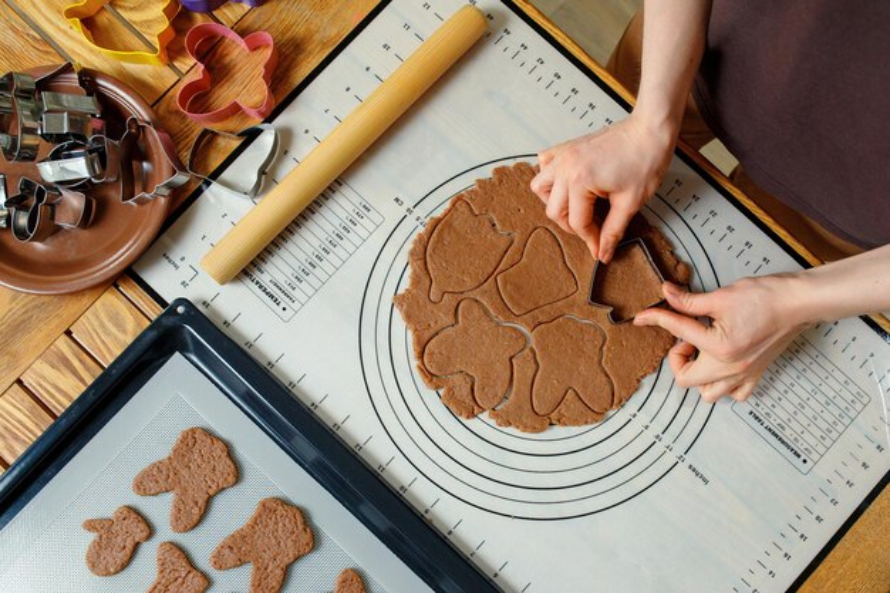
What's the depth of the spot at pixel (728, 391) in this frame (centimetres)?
94
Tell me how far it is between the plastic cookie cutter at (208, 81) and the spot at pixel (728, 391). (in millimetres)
504
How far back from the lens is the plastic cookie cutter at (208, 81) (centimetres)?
96
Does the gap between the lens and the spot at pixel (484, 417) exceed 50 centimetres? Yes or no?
Yes
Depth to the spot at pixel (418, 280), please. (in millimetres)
953
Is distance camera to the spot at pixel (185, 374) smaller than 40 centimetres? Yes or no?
No
